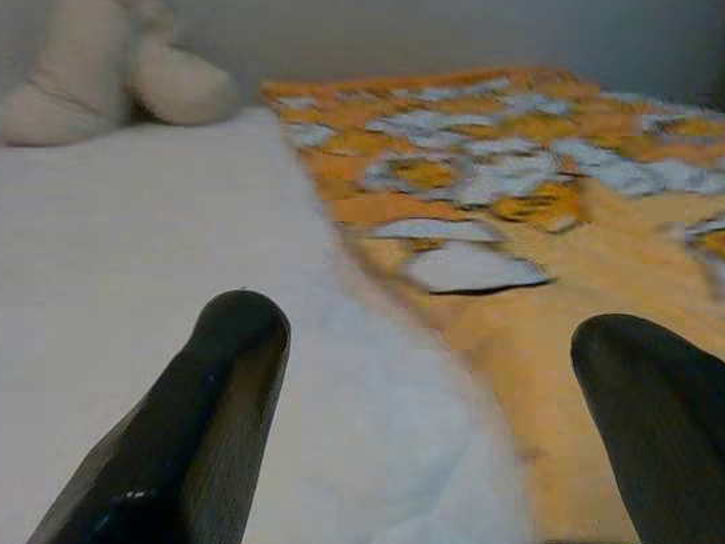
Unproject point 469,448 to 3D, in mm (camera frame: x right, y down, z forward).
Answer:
(68, 113, 336)

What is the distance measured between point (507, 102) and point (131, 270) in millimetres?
819

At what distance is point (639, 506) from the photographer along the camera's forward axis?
7.9 centimetres

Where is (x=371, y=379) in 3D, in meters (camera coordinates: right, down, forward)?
(0.007, 0.080, 0.399)

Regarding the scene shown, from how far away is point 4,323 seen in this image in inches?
19.89

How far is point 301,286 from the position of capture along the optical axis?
52.3 cm

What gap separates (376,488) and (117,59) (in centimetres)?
103.7

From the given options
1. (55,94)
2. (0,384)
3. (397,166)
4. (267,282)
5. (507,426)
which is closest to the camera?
(507,426)

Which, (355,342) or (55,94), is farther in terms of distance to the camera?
(55,94)

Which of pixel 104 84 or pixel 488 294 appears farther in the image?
pixel 104 84

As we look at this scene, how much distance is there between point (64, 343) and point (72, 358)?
0.091ft

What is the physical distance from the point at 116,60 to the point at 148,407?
1.168m

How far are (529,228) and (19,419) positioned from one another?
0.477 m

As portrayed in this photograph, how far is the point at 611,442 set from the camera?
9.0cm

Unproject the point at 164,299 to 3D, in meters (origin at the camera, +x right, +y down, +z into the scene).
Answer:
(-0.188, 0.027, 0.524)

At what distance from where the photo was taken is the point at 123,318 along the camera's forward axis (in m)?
0.498

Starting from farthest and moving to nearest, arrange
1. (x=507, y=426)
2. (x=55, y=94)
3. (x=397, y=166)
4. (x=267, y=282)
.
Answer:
(x=55, y=94)
(x=397, y=166)
(x=267, y=282)
(x=507, y=426)

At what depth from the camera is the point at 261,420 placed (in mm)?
92

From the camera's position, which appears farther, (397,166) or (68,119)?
(68,119)

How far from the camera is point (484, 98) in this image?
112.9 cm

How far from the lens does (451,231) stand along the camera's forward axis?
566 mm

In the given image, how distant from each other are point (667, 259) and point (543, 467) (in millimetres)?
282

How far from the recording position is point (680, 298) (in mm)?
423
